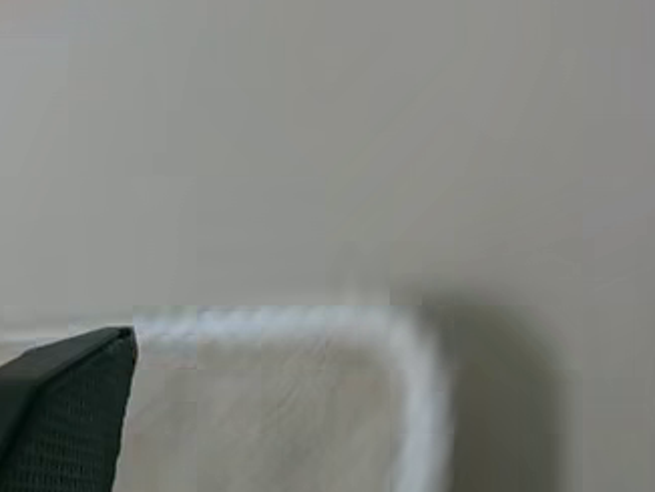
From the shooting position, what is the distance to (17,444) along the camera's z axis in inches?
2.59

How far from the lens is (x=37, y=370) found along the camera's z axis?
7.8 centimetres

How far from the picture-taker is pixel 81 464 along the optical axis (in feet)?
0.269

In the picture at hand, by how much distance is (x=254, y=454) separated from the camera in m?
0.173

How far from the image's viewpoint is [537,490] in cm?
14.5

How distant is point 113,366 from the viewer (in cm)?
9.4

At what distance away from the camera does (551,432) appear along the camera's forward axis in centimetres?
14.9

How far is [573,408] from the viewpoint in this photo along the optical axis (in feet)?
0.492
